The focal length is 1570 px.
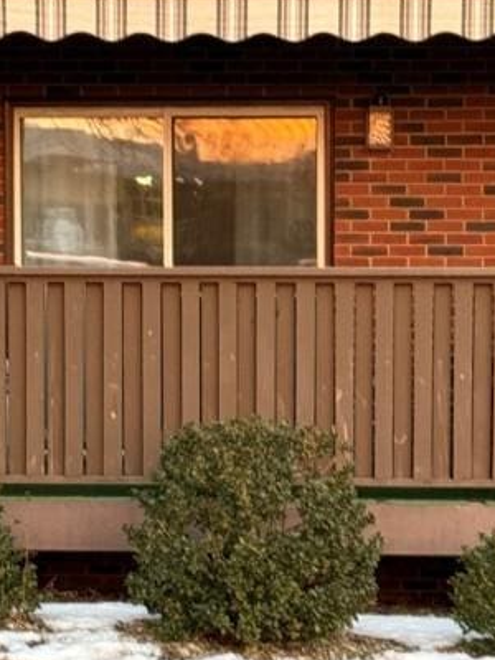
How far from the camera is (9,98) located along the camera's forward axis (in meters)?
10.0

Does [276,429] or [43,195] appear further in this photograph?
[43,195]

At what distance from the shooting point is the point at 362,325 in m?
8.32

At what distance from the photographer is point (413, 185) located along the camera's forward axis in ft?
32.7

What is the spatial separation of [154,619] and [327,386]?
4.99 ft

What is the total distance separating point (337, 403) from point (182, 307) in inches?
37.9

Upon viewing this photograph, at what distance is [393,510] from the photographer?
27.1 feet

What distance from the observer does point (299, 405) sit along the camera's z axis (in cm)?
829

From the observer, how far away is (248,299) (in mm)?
8339

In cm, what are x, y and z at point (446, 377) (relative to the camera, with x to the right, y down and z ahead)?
(104, 25, 829)

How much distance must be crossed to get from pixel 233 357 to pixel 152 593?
1.48 m

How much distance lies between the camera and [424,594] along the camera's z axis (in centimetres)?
943

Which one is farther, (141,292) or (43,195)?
(43,195)

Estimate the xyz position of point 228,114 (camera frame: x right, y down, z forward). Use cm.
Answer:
(-12, -136, 1004)

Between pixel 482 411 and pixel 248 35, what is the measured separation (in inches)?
91.9

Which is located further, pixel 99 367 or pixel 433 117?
pixel 433 117

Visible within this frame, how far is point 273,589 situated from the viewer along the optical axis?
23.5 ft

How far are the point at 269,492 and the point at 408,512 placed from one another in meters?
1.23

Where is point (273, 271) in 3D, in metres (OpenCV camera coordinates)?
(0.13, -0.31, 8.29)

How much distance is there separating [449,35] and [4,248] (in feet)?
10.1

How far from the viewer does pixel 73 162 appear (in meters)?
10.1
